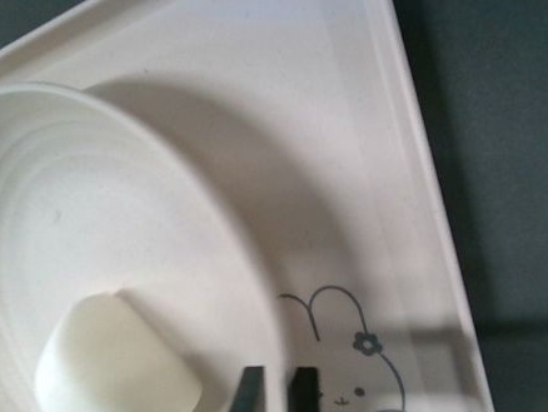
(1) Of the two, the bun at [116, 370] and point [243, 395], which one is farther back?
(A) the bun at [116, 370]
(B) point [243, 395]
Solution: A
(2) Along the viewing direction, how far away is point [240, 214]?
(A) 2 centimetres
(B) 9 centimetres
(C) 4 centimetres
(D) 18 centimetres
Solution: D
(3) Who is nearer to the camera, point [120, 33] or point [478, 165]?
(A) point [478, 165]
(B) point [120, 33]
Solution: A
(4) For this image, determine the depth of point [294, 259].
(A) 18 centimetres
(B) 30 centimetres
(C) 10 centimetres
(D) 6 centimetres
Solution: A
